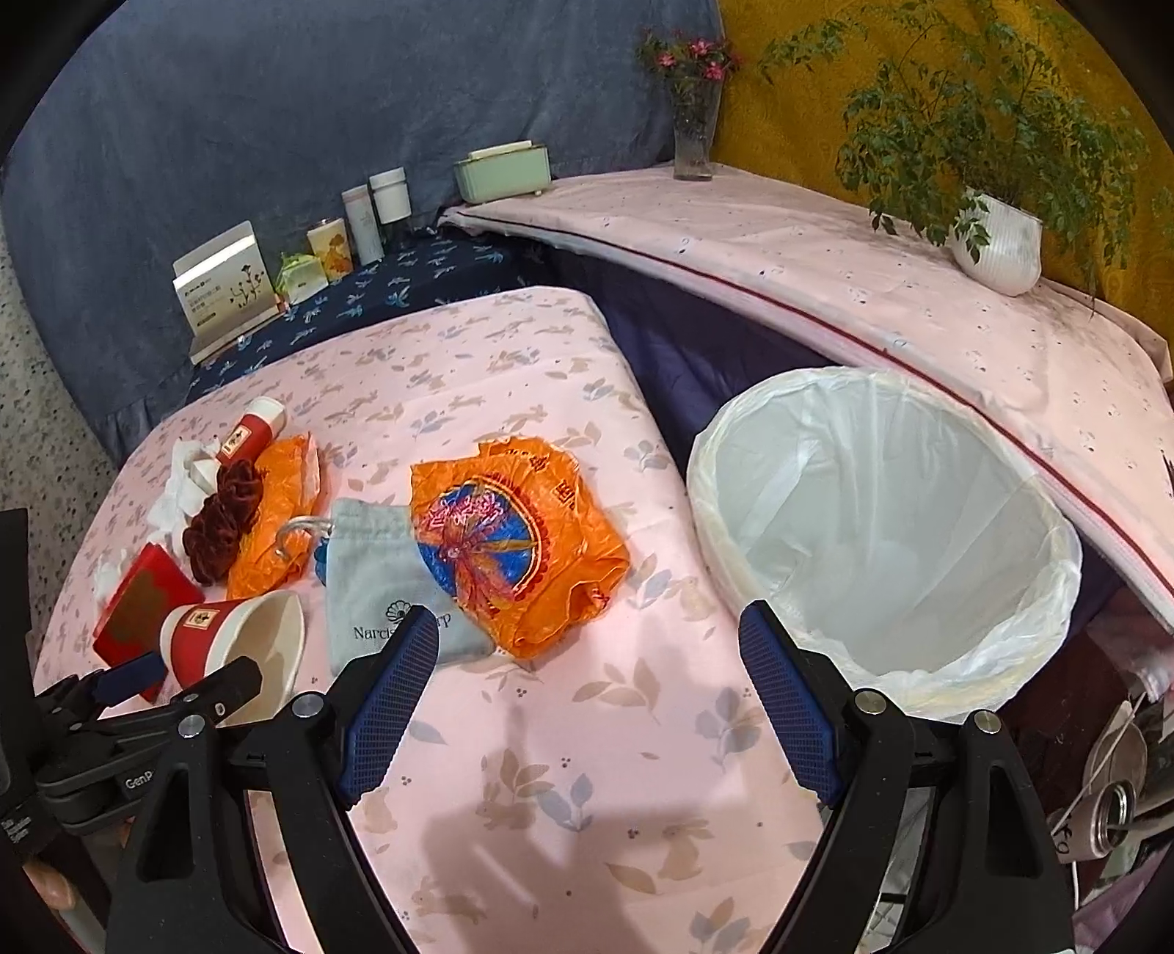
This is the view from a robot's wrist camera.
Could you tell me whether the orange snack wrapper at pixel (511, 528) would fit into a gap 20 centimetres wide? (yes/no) yes
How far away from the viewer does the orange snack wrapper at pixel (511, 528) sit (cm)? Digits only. 22.0
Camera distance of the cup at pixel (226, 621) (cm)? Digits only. 15.7
